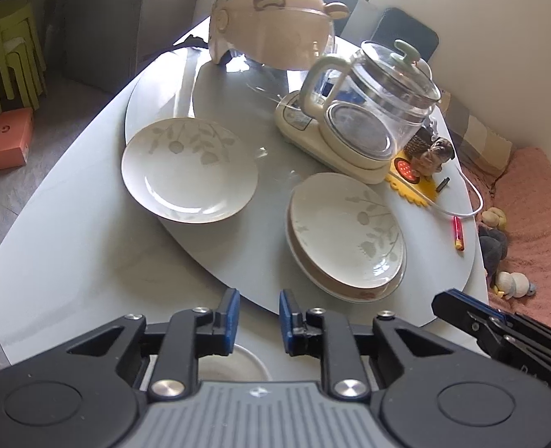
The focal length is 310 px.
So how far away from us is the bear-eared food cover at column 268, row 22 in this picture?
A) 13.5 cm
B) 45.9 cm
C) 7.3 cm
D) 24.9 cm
B
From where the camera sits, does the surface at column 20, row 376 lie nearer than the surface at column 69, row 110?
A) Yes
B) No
A
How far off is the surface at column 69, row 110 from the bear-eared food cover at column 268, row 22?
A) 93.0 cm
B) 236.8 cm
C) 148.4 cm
C
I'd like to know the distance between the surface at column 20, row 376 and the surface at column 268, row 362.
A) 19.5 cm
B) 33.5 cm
B
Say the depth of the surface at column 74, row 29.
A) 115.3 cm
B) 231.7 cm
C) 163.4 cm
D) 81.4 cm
A
